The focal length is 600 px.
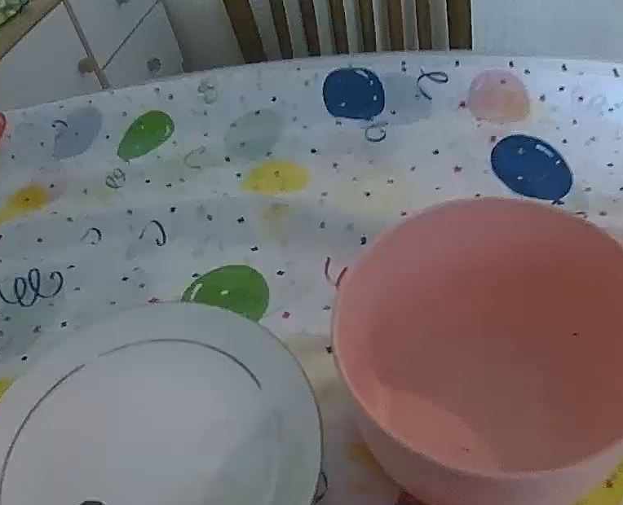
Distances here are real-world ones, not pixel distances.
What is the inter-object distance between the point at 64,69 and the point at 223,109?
1.540 feet

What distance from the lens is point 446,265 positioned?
0.757 ft

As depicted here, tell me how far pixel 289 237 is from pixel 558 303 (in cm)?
14.9

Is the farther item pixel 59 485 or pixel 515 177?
pixel 515 177

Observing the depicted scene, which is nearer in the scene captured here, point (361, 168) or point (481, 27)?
point (361, 168)

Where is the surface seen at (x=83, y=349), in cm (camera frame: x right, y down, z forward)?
(-11.4, 4.6, 28.7)

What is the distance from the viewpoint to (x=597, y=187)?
1.018 ft

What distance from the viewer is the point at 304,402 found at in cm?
24.5

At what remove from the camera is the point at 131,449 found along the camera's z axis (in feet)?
0.795

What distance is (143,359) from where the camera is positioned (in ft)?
0.908

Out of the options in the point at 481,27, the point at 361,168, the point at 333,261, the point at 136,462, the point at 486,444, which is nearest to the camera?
the point at 486,444

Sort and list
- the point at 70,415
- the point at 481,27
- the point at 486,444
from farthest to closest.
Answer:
1. the point at 481,27
2. the point at 70,415
3. the point at 486,444

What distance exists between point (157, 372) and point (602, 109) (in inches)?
12.36

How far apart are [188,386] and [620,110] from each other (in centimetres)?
31.4

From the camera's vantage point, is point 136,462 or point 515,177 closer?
point 136,462

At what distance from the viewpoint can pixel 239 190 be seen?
355 mm

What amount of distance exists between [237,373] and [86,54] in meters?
0.717

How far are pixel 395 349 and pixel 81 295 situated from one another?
0.183 m

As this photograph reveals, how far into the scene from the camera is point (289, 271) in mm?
301

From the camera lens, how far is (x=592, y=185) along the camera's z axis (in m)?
0.313

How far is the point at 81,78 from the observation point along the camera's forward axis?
2.636 feet

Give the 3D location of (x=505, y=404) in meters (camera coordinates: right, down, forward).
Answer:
(0.076, 0.056, 0.222)

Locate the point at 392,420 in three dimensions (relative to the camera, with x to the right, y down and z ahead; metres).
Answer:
(0.031, 0.063, 0.223)
